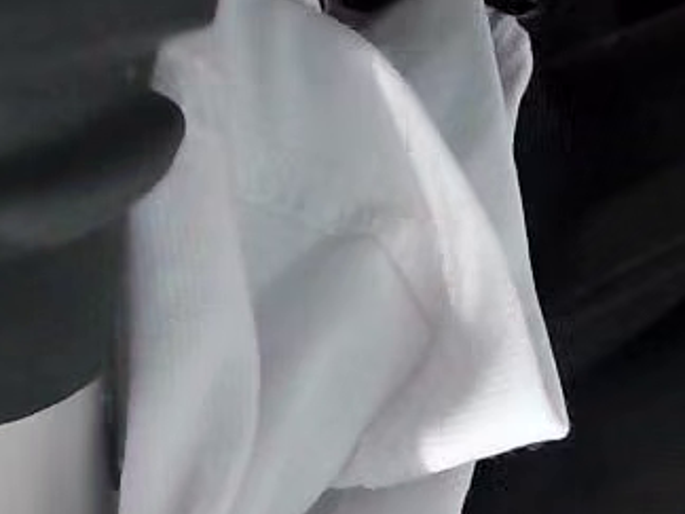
the point at (64, 166) observed depth: 6 cm
measured depth of the point at (119, 15): 6 cm
the point at (140, 214) depth (from camera): 8 cm
the point at (125, 151) depth value: 7 cm
real distance the point at (140, 214) to the point at (15, 407): 3 cm
the point at (216, 83) observed depth: 9 cm
